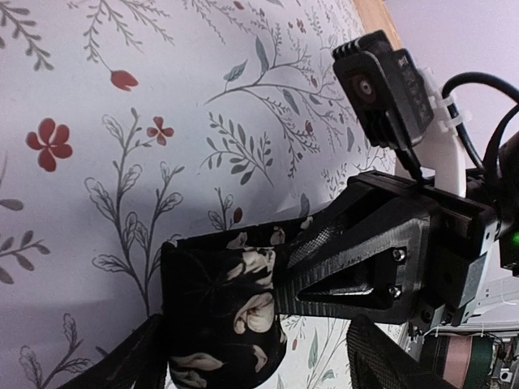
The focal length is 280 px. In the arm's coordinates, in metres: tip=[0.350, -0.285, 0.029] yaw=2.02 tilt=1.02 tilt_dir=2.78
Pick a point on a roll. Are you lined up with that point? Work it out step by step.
Roll: at (219, 312)
Going straight down, the gripper lands at: (258, 330)
Offset right in the image ~ -0.022 m
Offset up in the image ~ 0.012 m
Image right, in the arm's axes = (cos(yaw), sin(yaw)) = (cos(2.02), sin(2.02)) = (-0.434, 0.901)
Image up, in the arm's axes = (-sin(yaw), cos(yaw)) = (-0.901, -0.434)
Move = offset right * image right + offset up * image up = -0.022 * (-0.434, 0.901) + 0.012 * (-0.901, -0.434) = (-0.001, -0.025) m
New position = tip + move = (0.350, -0.285) + (-0.001, -0.025) = (0.349, -0.310) m
Length of the move = sqrt((-0.001)**2 + (-0.025)**2) = 0.025 m
Lined up (within 0.02 m)? 0.025 >= 0.02, so no
